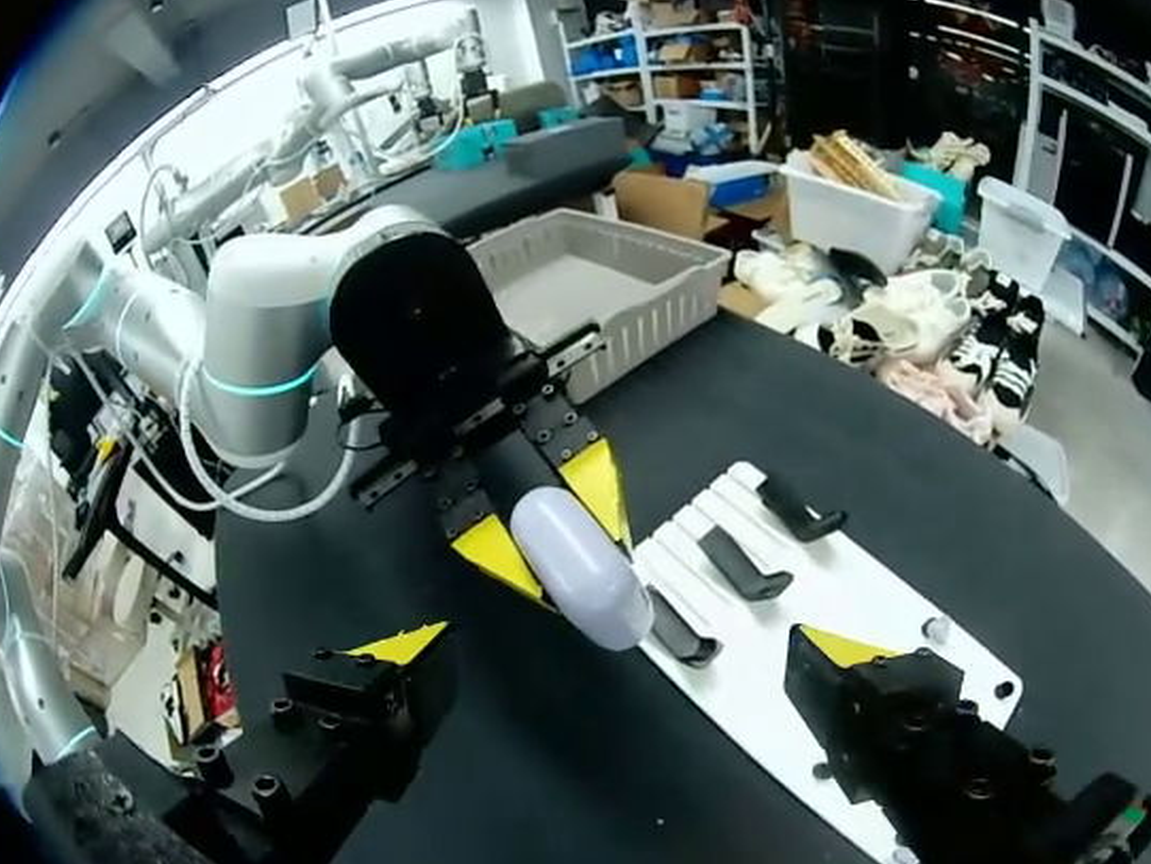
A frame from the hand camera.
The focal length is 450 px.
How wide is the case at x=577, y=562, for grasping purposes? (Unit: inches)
About 0.9 inches, judging by the image.
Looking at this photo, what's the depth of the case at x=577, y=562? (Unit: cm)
Somewhere near 11.6 centimetres.
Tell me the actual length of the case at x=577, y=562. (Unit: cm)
I'd say 5.4 centimetres.
